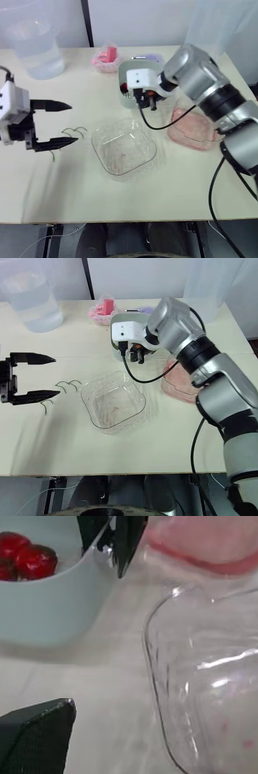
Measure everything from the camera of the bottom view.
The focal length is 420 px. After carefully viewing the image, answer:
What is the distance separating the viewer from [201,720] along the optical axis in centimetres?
28.2

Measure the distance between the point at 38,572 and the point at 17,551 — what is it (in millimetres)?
26

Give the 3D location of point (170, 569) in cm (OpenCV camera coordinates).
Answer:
(4.1, -7.3, 41.2)

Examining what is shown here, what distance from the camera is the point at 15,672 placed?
1.235 feet

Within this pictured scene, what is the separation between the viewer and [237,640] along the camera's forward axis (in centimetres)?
32.2

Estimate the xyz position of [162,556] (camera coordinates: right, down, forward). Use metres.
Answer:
(0.035, -0.090, 0.434)

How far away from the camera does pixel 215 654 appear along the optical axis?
0.320 metres

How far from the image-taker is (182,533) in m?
0.429

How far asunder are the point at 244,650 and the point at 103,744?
127 mm

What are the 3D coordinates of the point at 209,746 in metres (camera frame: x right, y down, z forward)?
(0.053, 0.067, 0.265)

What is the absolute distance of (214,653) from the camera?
0.321 metres

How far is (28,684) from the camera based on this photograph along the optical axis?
0.360 meters

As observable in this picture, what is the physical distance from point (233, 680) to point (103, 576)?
0.403 feet

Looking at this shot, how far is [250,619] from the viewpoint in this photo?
0.332 m

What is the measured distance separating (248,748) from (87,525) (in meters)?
0.188

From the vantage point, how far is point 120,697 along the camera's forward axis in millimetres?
318
